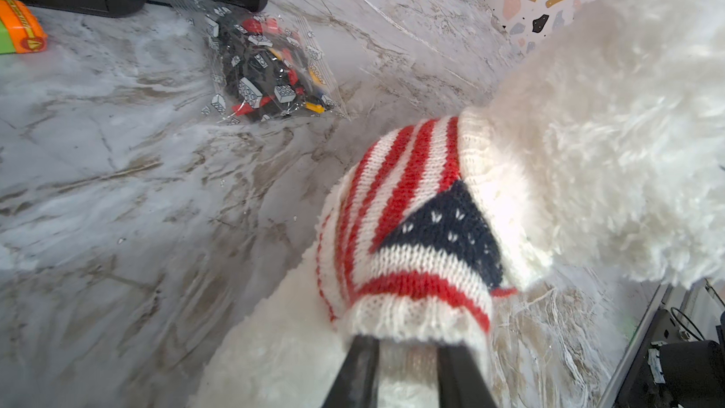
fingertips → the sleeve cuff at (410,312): 2.2 centimetres.
